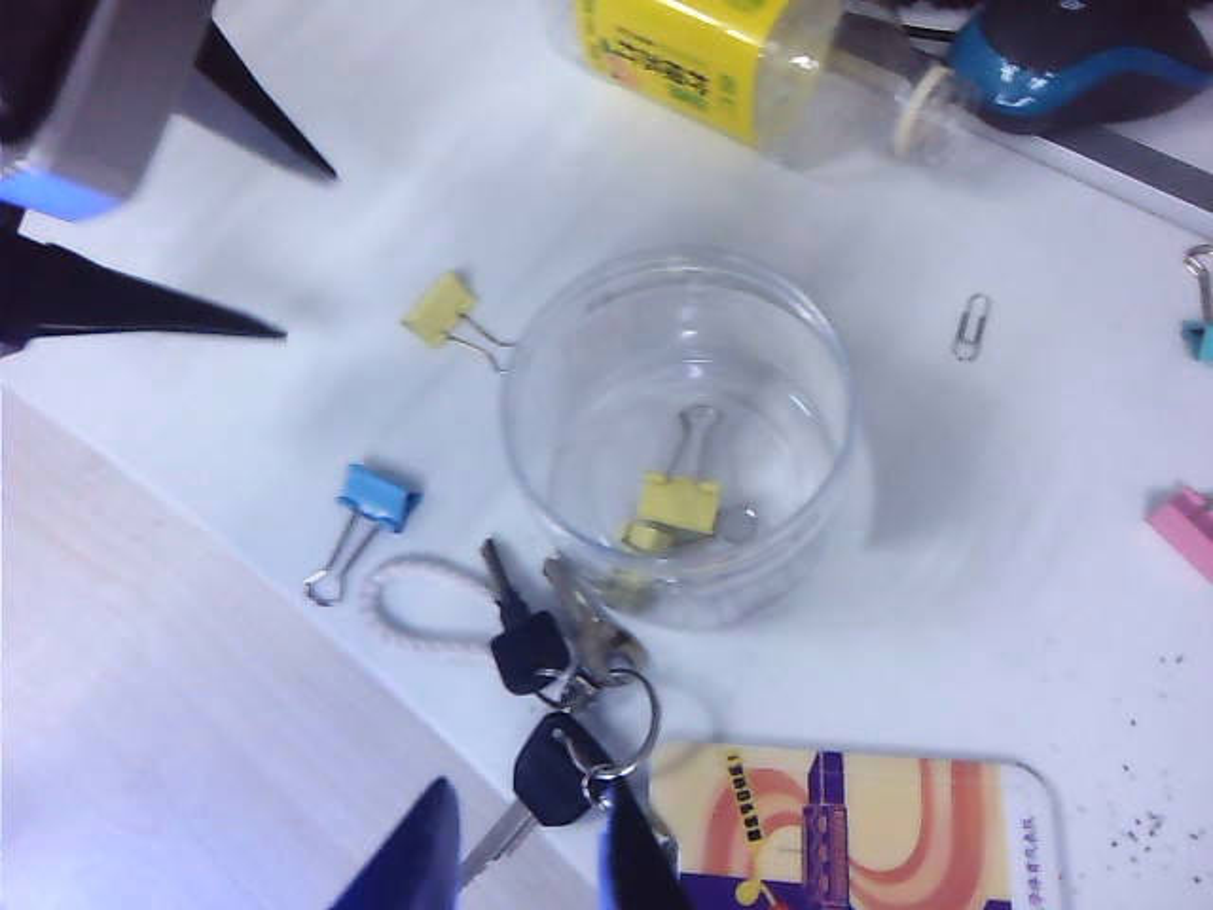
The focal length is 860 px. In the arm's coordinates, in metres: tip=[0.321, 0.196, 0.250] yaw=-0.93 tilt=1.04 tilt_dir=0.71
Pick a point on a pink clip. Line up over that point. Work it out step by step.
Pink clip: pixel (1181, 520)
Going straight down, the gripper lands at: (656, 866)
Gap right in the picture ≈ 0.157 m
Gap up in the picture ≈ 0.095 m
Picture right, in the arm's axes = (cos(yaw), sin(yaw)) = (cos(-0.93), sin(-0.93)) = (0.598, -0.802)
Picture up, in the arm's axes = (-sin(yaw), cos(yaw)) = (0.802, 0.598)
Move = gap right × picture right + gap up × picture up = 0.157 × (0.598, -0.802) + 0.095 × (0.802, 0.598) = (0.170, -0.069) m
Goal = tip + move = (0.321, 0.196) + (0.170, -0.069) = (0.491, 0.127) m
Distance to move = √(0.170² + (-0.069)²) = 0.183 m
Lined up before the move (within 0.02 m)? 0.183 ≥ 0.02, so no
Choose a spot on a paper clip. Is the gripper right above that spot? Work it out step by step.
Paper clip: pixel (376, 501)
Going straight down, the gripper lands at: (656, 866)
Gap right in the picture ≈ -0.097 m
Gap up in the picture ≈ 0.111 m
Picture right, in the arm's axes = (cos(yaw), sin(yaw)) = (cos(-0.93), sin(-0.93)) = (0.598, -0.802)
Picture up, in the arm's axes = (-sin(yaw), cos(yaw)) = (0.802, 0.598)
Move = gap right × picture right + gap up × picture up = -0.097 × (0.598, -0.802) + 0.111 × (0.802, 0.598) = (0.031, 0.144) m
Goal = tip + move = (0.321, 0.196) + (0.031, 0.144) = (0.352, 0.340) m
Distance to move = √(0.031² + 0.144²) = 0.147 m
Lined up (within 0.02 m)? 0.147 ≥ 0.02, so no
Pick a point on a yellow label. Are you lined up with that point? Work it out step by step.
Yellow label: pixel (688, 55)
Going straight down, the gripper lands at: (656, 866)
Gap right in the picture ≈ 0.015 m
Gap up in the picture ≈ 0.267 m
Picture right, in the arm's axes = (cos(yaw), sin(yaw)) = (cos(-0.93), sin(-0.93)) = (0.598, -0.802)
Picture up, in the arm's axes = (-sin(yaw), cos(yaw)) = (0.802, 0.598)
Move = gap right × picture right + gap up × picture up = 0.015 × (0.598, -0.802) + 0.267 × (0.802, 0.598) = (0.223, 0.148) m
Goal = tip + move = (0.321, 0.196) + (0.223, 0.148) = (0.544, 0.344) m
Distance to move = √(0.223² + 0.148²) = 0.268 m
Lined up (within 0.02 m)? 0.268 ≥ 0.02, so no
